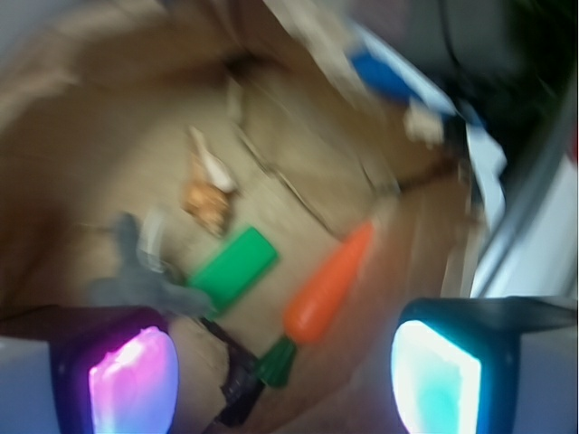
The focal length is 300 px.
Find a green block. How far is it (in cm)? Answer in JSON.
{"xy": [233, 268], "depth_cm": 19.2}
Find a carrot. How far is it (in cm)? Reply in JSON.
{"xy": [330, 284], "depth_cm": 19.9}
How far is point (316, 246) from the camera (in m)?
0.22
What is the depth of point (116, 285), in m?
0.17
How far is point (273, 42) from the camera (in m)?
0.16
